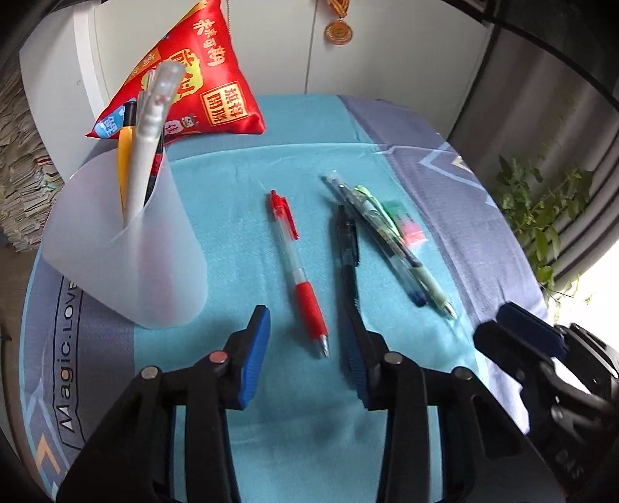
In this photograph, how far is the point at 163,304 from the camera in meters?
0.108

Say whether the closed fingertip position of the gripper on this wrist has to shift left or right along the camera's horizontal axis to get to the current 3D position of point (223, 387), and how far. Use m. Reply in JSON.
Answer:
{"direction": "left", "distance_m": 0.030}

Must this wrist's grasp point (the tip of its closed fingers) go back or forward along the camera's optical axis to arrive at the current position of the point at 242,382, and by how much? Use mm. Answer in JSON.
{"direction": "back", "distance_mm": 61}

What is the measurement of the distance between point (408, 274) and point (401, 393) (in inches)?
4.81

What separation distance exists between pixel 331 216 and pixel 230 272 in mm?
93

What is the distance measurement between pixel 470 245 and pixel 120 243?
26.2 centimetres

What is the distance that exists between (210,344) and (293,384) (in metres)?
0.056

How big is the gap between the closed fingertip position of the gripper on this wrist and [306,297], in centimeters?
1.8

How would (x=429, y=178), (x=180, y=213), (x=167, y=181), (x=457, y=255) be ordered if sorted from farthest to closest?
(x=429, y=178) → (x=457, y=255) → (x=180, y=213) → (x=167, y=181)

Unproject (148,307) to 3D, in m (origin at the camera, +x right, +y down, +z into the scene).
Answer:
(-0.086, 0.029, 0.102)

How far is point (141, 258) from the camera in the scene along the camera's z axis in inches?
2.96

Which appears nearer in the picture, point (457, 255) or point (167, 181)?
point (167, 181)

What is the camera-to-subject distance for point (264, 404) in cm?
11.5

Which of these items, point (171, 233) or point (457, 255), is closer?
point (171, 233)

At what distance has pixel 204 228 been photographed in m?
0.176

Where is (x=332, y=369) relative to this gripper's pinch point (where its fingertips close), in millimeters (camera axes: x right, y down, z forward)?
(13, 36, 1)

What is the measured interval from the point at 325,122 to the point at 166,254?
26.9 centimetres

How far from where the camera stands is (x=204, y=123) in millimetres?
217

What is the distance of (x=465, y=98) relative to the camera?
54.2cm

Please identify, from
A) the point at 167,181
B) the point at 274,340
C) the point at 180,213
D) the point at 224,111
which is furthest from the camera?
the point at 224,111

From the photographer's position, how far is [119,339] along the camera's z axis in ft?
0.389

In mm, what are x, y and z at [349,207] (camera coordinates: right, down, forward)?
(34, -40, 203)

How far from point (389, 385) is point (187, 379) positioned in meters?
0.073

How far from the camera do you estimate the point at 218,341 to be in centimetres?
13.3

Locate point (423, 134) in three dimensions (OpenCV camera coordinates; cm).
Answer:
(17.6, -18.4, 30.7)

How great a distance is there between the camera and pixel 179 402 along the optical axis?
6.3cm

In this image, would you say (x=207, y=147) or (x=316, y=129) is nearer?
(x=207, y=147)
